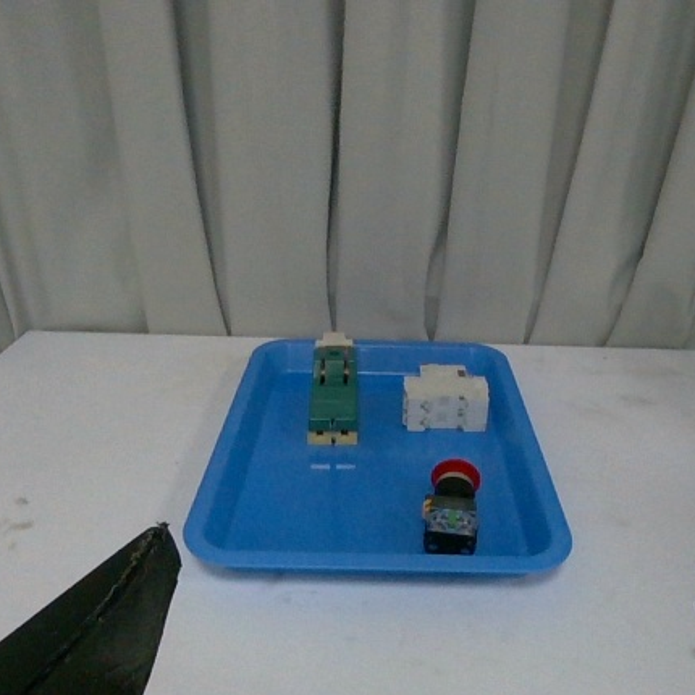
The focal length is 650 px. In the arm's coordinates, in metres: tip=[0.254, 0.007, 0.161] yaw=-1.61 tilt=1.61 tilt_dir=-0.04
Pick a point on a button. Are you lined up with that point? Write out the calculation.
Button: at (454, 500)
Where the gripper would land if it went straight down: below the picture
Gap right in the picture ~ 0.059 m
Gap up in the picture ~ 0.291 m
Picture right, in the arm's axes = (cos(yaw), sin(yaw)) = (cos(-1.61), sin(-1.61)) = (-0.039, -0.999)
Picture up, in the arm's axes = (-sin(yaw), cos(yaw)) = (0.999, -0.039)
Move = gap right * picture right + gap up * picture up = 0.059 * (-0.039, -0.999) + 0.291 * (0.999, -0.039) = (0.288, -0.070) m
Target = tip + move = (0.254, 0.007) + (0.288, -0.070) = (0.542, -0.063) m
Distance to move = sqrt(0.288**2 + (-0.070)**2) = 0.296 m
Lined up (within 0.02 m)? 0.296 >= 0.02, so no
